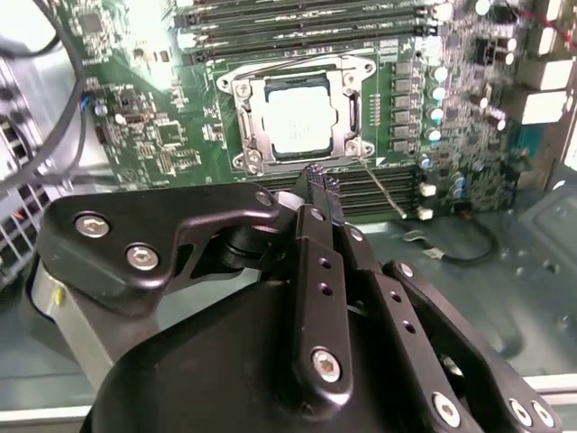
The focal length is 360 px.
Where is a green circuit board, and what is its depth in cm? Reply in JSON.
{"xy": [167, 62], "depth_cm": 22.8}
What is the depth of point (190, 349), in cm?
6.2
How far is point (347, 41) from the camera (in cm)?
22.0
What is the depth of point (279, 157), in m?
0.256
